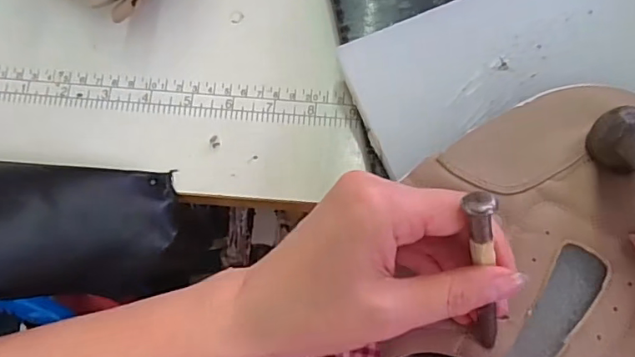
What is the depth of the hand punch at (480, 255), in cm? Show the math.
Endpoints: (478, 190), (479, 343)
Real span ≈ 6.5 cm
Span in pixels = √((479 - 478)² + (343 - 190)²) = 153 px
Focal length ≈ 530 px
Distance = focal length × real span / span in pixels = 530 × 6.5 / 153 = 22.5 cm
